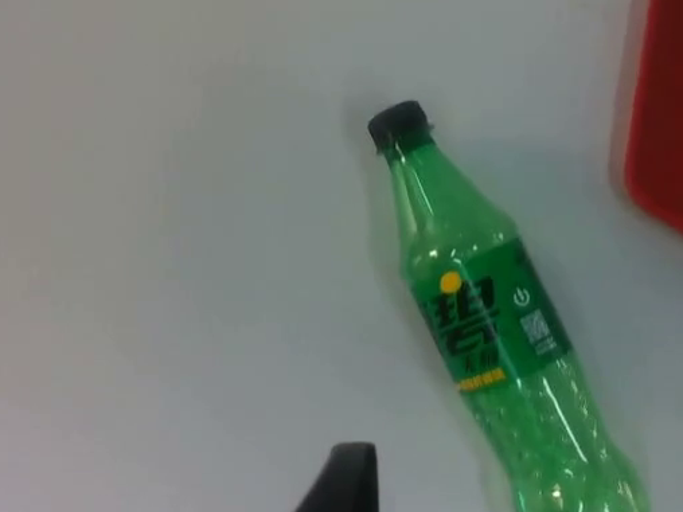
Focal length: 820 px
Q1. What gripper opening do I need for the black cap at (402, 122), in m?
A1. I'd put it at 0.018 m.

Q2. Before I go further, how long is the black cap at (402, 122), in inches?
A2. It's about 1.2 in long.

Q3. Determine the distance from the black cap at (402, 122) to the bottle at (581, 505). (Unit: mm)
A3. About 200 mm.

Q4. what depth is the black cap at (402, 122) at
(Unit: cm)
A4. Maybe 40.3 cm.

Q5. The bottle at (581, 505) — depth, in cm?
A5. Estimated at 38.3 cm.

